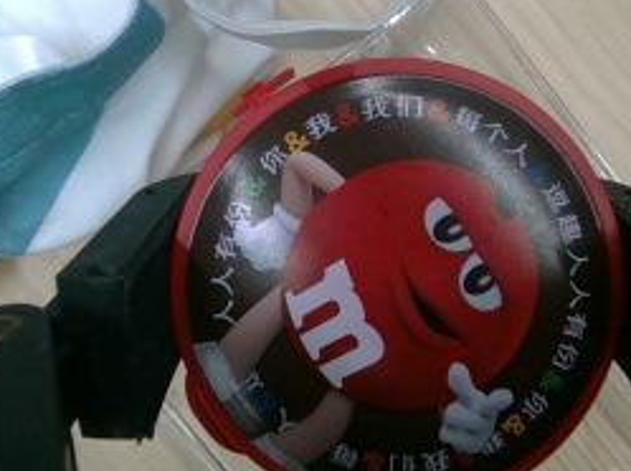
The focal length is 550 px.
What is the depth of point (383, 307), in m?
0.075
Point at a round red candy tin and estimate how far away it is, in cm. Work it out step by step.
Location: (396, 267)
Edge pixels: (173, 267), (619, 267)
Size in the image = 619 - 173 = 446 px
Actual size ~ 6.2 cm
Depth = focal length * actual size / size in the image = 550 * 6.2 / 446 = 7.6 cm
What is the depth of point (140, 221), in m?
0.078
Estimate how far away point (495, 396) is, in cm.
7.6
